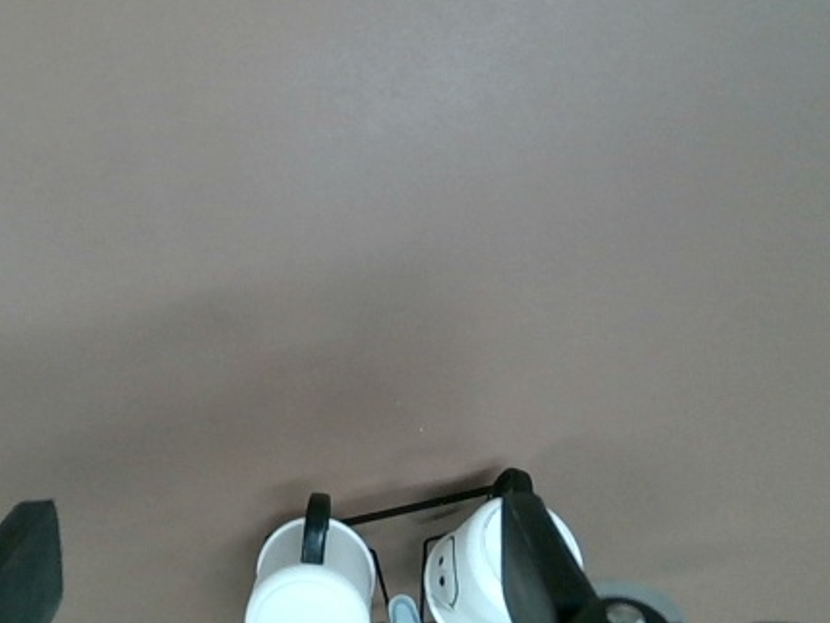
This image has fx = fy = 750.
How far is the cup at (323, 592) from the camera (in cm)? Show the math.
True size ~ 8.3 cm
Opposite edges: (254, 586), (372, 597)
Size in the image = sqrt((372 - 254)**2 + (597 - 586)**2) = 119 px
Depth = focal length * true size / size in the image = 750 * 8.3 / 119 = 52.3 cm
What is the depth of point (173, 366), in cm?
64.5
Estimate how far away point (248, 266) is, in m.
0.635
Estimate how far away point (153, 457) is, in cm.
65.3
